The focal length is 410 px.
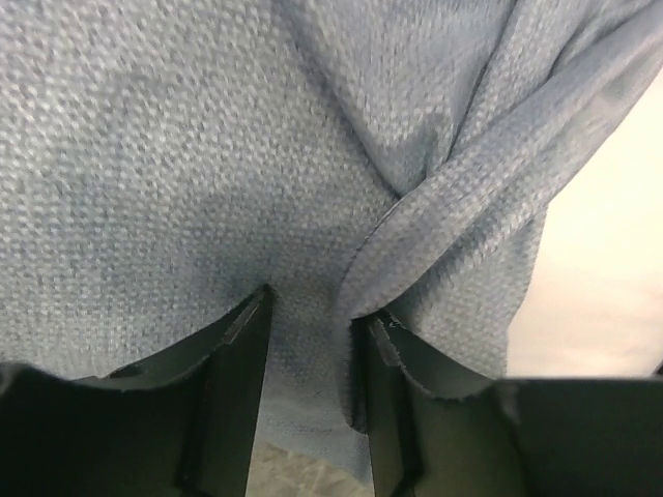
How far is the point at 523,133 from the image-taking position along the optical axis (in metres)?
0.12

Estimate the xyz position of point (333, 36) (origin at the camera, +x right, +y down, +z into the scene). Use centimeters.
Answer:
(0.1, -5.9, 11.0)

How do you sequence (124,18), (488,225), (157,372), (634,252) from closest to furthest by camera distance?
1. (157,372)
2. (124,18)
3. (488,225)
4. (634,252)

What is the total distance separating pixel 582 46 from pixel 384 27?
6.6 centimetres

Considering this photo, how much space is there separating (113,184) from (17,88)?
33 millimetres

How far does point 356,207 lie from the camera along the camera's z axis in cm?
13.8

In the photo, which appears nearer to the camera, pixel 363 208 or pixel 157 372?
pixel 157 372

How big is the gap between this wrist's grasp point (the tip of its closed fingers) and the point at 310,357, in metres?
0.03

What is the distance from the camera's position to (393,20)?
116mm

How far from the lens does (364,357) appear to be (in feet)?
0.47

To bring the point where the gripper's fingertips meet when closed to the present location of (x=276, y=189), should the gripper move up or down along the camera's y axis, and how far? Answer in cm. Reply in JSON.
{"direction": "up", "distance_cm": 3.8}

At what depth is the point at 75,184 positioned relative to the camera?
122 mm

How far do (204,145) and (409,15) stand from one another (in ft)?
0.24

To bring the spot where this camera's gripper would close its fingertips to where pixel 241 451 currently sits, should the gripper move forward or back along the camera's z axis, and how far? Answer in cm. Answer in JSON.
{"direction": "back", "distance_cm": 4.6}

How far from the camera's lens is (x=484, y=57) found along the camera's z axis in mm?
126

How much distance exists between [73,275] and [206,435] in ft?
0.29

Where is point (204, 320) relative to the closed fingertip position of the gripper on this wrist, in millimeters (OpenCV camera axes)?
(-41, 8, 2)

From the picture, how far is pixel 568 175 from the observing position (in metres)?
0.14

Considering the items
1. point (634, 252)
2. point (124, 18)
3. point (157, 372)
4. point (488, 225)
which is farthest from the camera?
point (634, 252)

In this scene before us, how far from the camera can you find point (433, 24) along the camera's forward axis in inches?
4.71

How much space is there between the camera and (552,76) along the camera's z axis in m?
0.13

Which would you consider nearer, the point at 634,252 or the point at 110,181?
the point at 110,181

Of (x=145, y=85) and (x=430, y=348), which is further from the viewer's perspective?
(x=145, y=85)

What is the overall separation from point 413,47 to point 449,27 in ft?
0.04

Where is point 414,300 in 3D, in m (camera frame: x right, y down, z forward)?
(0.030, 0.018, 0.143)

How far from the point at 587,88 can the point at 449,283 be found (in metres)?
0.07

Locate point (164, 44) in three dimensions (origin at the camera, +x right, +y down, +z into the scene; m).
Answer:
(-0.046, -0.058, 0.112)
